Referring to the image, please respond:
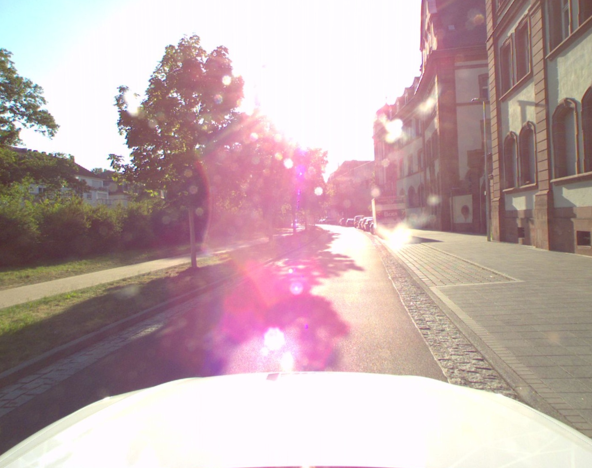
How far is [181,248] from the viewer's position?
22.7 m

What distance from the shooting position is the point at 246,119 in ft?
38.0

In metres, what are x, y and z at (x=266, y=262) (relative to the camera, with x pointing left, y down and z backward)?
(1.12, 1.05, -15.91)

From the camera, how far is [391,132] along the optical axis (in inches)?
2341

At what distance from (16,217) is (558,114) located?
60.8 feet

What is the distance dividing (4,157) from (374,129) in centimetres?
5247

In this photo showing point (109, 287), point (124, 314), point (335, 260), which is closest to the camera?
point (124, 314)

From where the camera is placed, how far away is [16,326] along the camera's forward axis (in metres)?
6.14

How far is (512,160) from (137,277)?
673 inches

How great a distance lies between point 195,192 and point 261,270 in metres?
4.04

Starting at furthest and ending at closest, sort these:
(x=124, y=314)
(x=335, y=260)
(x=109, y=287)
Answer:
(x=335, y=260) > (x=109, y=287) > (x=124, y=314)

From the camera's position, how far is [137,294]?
8.77m

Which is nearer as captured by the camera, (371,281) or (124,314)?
(124,314)

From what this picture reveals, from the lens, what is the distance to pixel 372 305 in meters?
7.28

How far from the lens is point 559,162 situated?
1424 centimetres

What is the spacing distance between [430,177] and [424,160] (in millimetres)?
3210

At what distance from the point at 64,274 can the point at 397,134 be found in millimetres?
52865

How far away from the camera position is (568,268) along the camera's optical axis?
10158mm

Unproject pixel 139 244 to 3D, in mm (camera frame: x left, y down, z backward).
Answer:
(7851, 466, -20834)

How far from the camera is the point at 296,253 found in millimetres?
20660

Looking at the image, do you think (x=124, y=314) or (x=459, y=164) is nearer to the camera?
(x=124, y=314)

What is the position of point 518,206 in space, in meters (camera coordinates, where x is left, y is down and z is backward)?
(-9.79, -1.20, -18.27)

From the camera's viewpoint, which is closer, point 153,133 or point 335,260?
point 153,133
